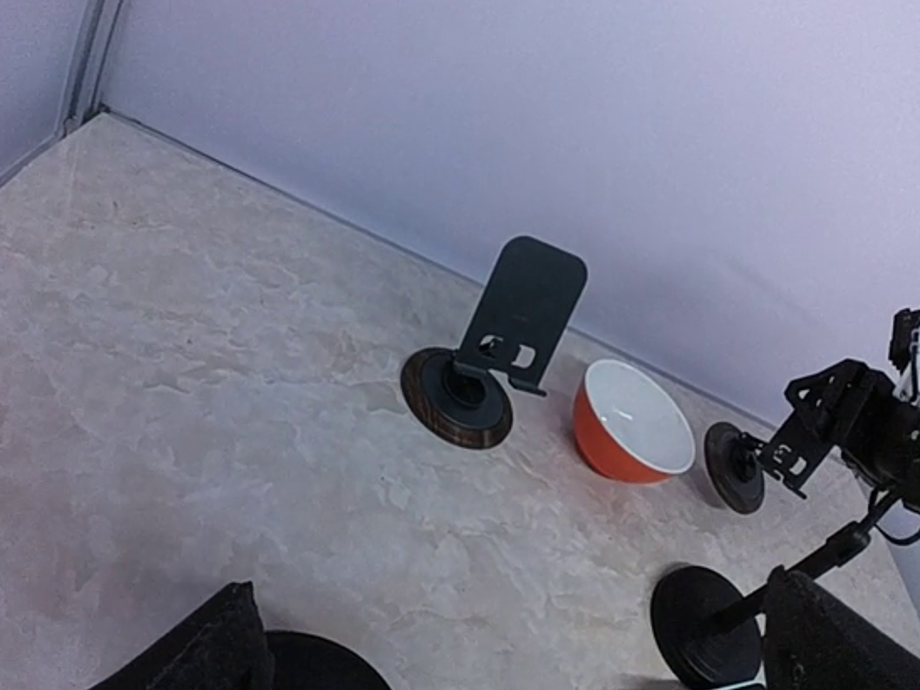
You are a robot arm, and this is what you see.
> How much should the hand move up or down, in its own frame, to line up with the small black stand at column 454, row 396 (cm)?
Down: 14 cm
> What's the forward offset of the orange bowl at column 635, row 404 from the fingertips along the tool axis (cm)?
Roughly 36 cm
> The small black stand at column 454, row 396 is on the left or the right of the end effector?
Left
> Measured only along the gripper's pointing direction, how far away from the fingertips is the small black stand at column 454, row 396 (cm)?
Roughly 30 cm
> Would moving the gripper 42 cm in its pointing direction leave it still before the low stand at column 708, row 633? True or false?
False
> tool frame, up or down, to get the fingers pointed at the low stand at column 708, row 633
Down
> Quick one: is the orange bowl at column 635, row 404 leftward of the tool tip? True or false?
False
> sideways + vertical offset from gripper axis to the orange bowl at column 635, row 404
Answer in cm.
Right: 11 cm, then down: 20 cm
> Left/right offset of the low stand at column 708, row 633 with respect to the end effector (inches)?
Right: 6 in
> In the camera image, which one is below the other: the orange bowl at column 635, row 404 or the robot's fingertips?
The robot's fingertips
